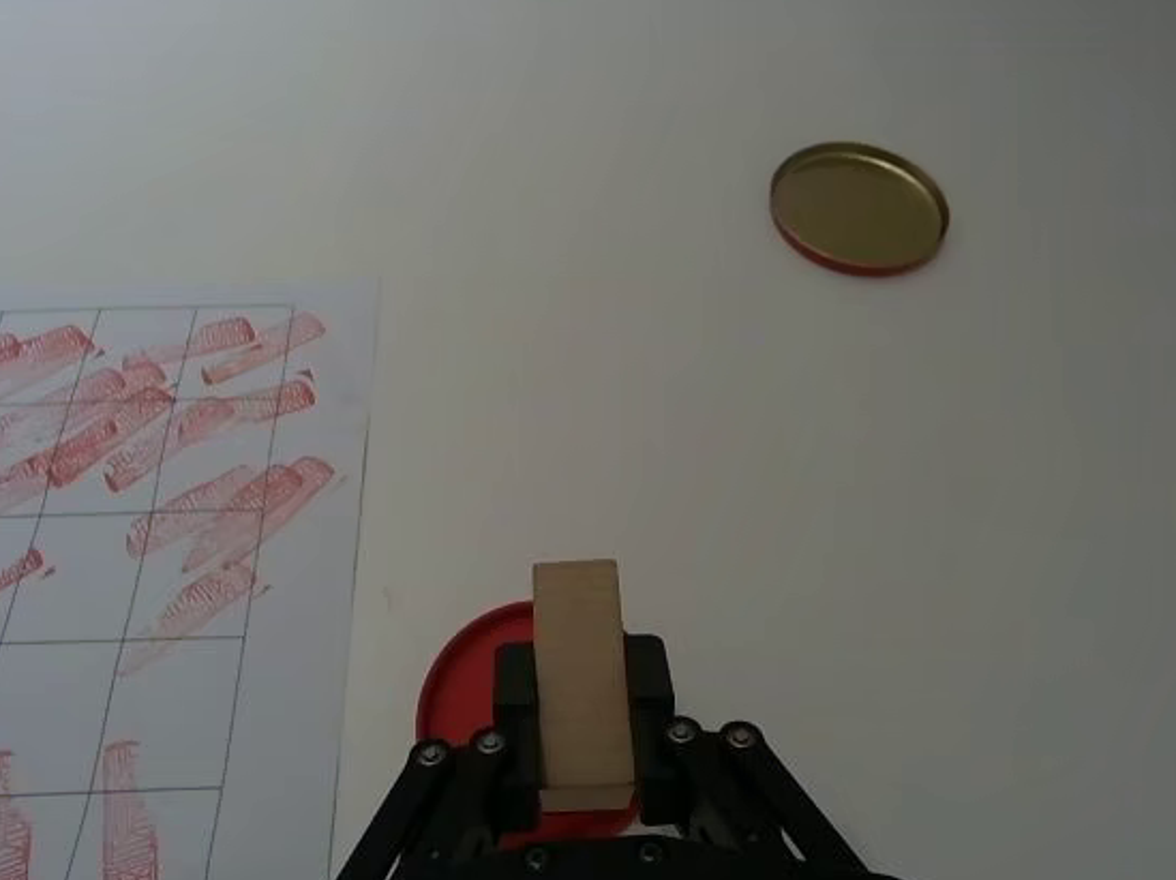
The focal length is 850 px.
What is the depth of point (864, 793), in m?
0.213
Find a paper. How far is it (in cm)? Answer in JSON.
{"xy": [118, 484], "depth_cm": 25.2}
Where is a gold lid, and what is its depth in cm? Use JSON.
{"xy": [862, 210], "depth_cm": 30.9}
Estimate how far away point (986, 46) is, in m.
0.357
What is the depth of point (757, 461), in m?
0.261
